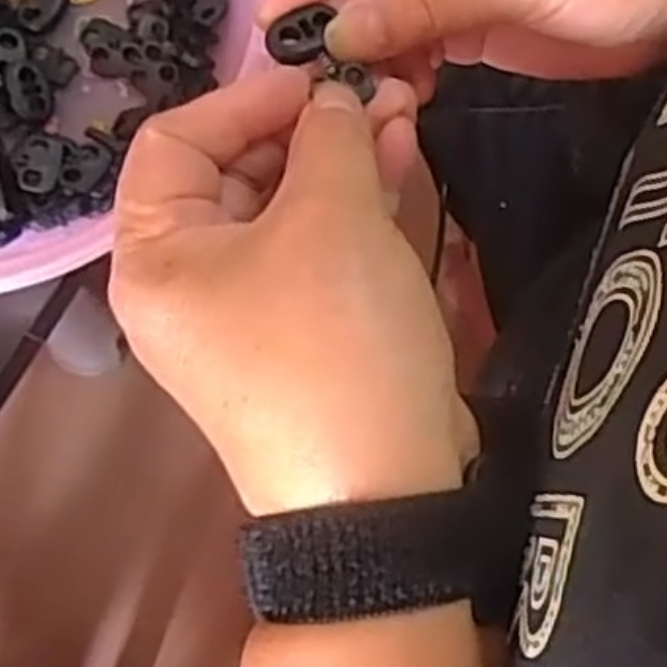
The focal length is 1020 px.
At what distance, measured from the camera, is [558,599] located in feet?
0.65

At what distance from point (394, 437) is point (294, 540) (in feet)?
0.09

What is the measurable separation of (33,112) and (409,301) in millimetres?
184

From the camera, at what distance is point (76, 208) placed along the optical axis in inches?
13.23

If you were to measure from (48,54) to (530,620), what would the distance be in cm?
25.2

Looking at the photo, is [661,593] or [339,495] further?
[339,495]

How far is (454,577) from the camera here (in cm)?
21.4

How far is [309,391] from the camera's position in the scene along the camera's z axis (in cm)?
21.5

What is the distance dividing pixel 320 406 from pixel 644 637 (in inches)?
3.08

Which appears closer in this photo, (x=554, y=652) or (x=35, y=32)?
(x=554, y=652)

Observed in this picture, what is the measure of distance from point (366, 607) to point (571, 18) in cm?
15.9

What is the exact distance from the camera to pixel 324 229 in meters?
0.22

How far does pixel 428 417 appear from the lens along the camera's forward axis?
219 mm

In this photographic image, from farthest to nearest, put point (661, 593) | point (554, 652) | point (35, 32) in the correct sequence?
point (35, 32), point (554, 652), point (661, 593)

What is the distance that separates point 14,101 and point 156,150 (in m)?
0.12

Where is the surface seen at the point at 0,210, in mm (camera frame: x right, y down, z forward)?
(-104, -41, 339)

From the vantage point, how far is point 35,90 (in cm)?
34.9

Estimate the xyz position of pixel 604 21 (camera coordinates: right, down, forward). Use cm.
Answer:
(7.4, -8.5, 26.4)

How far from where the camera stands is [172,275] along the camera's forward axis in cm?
23.7

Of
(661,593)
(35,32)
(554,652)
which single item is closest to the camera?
(661,593)

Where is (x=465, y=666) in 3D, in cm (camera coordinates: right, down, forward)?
(2.8, 6.6, 21.5)

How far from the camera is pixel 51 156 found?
1.118 feet
